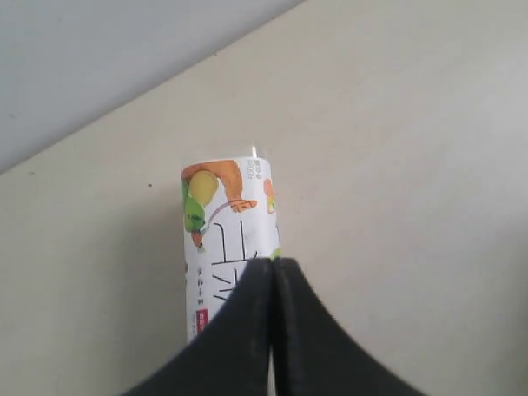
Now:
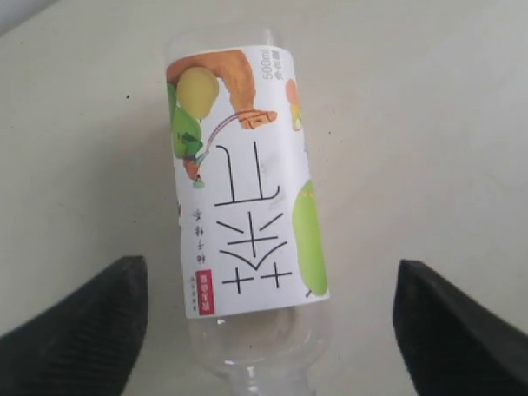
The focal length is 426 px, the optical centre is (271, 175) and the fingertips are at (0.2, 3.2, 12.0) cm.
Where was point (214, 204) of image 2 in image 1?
[211, 263]
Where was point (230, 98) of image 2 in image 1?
[225, 191]
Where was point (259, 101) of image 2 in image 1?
[244, 193]
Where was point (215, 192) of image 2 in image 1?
[212, 255]
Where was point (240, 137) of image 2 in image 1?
[231, 218]
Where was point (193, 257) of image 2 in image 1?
[195, 300]
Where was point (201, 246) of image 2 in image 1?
[201, 292]
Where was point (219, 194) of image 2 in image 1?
[215, 257]
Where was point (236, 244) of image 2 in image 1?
[225, 291]
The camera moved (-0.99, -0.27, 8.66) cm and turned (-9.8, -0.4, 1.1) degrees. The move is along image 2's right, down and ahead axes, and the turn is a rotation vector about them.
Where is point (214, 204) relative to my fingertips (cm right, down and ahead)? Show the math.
Match in image 1: (211, 263)
Lens distortion: small
Corrected for the turn = (211, 263) rotated by (9.8, 0.4, -1.1) degrees = (216, 190)
Disparity in y = 190 - 204 = -14 px
Pixels from centre = 190 - 175 = 15 px
Depth = (focal length * move down - pixels from centre * move ahead) / disparity = (426 * (-0.27) - 15 * 8.66) / (-14) = (-115.02 - 129.9) / (-14) = -244.92 / (-14) = 17.5 cm
Right of the camera = (x - centre x) * depth / focal length = (214 - 271) * 17.5 / 426 = -2.3 cm
Down from the camera = (y - centre y) * depth / focal length = (204 - 175) * 17.5 / 426 = 1.2 cm
Offset = (right, down, depth) - fingertips = (-2.3, 1.2, 17.5) - (0.2, 3.2, 12.0) = (-2.5, -2.0, 5.5) cm
Is that point where the fingertips would close? no
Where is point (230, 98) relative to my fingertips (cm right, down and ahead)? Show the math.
Match in image 1: (225, 191)
Lens distortion: small
Corrected for the turn = (225, 191) rotated by (9.8, 0.4, -1.1) degrees = (227, 119)
Disparity in y = 119 - 98 = 21 px
Pixels from centre = 119 - 175 = -56 px
Depth = (focal length * move down - pixels from centre * move ahead) / disparity = (426 * (-0.27) - (-56) * 8.66) / 21 = (-115.02 - (-484.96)) / 21 = 369.94 / 21 = 17.6 cm
Right of the camera = (x - centre x) * depth / focal length = (230 - 271) * 17.6 / 426 = -1.7 cm
Down from the camera = (y - centre y) * depth / focal length = (98 - 175) * 17.6 / 426 = -3.2 cm
Offset = (right, down, depth) - fingertips = (-1.7, -3.2, 17.6) - (0.2, 3.2, 12.0) = (-1.9, -6.4, 5.6) cm
Is that point where the fingertips would close? no
